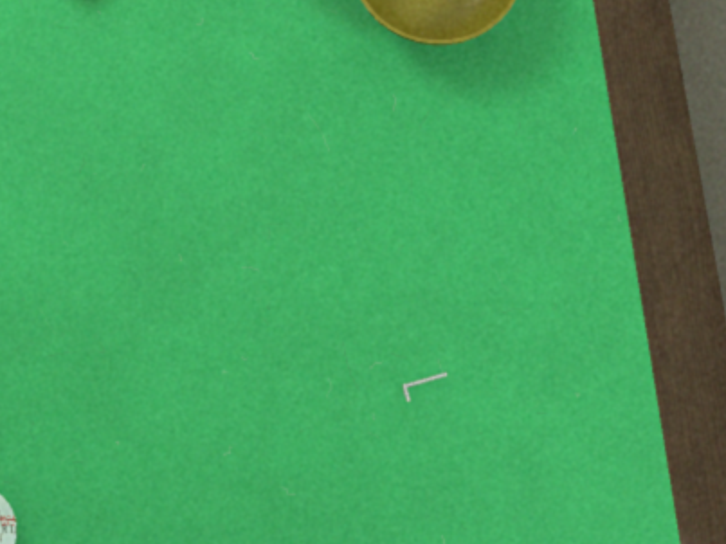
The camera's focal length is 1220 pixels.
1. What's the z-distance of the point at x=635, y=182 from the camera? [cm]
176.2
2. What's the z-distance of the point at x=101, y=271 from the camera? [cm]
95.6
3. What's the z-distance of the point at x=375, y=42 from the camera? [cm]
100.2
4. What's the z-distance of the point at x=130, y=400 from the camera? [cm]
93.4
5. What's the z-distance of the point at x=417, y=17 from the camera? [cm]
100.3
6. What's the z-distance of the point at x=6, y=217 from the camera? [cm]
96.4
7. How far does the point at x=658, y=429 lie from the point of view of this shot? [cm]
93.6
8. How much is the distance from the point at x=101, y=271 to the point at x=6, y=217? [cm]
8.7
